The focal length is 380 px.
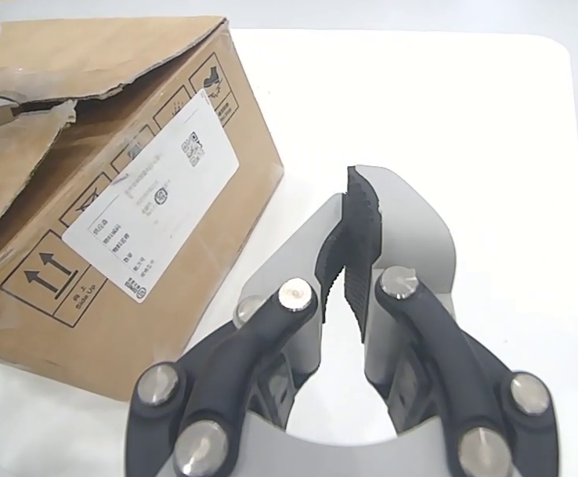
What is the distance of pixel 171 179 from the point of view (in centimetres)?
25.8

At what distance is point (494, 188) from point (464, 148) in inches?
2.23

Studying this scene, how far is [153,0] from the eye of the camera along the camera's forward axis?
92.20 inches

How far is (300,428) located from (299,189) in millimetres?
205

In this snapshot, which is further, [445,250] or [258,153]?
[258,153]

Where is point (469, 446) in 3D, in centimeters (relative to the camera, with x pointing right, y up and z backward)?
(2.9, -3.4, -6.0)

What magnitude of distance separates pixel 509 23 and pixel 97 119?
5.892 feet

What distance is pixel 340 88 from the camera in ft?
1.465

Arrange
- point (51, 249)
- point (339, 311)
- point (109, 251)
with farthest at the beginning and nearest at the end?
point (339, 311) → point (109, 251) → point (51, 249)

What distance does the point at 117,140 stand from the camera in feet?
0.712

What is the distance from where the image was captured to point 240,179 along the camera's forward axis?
1.061 ft

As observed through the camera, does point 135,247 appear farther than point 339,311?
No

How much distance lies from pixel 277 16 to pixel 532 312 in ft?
6.653

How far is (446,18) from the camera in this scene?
1529 mm

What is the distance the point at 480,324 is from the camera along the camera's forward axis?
25.9 cm

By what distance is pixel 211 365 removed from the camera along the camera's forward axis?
78mm

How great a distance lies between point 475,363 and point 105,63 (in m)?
0.270

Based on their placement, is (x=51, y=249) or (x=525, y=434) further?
(x=51, y=249)

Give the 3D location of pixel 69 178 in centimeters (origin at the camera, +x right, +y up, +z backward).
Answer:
(-11.1, 3.0, -20.4)

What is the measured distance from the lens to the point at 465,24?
1470 millimetres

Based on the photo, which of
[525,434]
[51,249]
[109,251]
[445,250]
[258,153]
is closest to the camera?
[525,434]

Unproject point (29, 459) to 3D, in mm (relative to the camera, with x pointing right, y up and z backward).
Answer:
(-187, -159, -304)

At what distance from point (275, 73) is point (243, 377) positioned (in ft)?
1.607
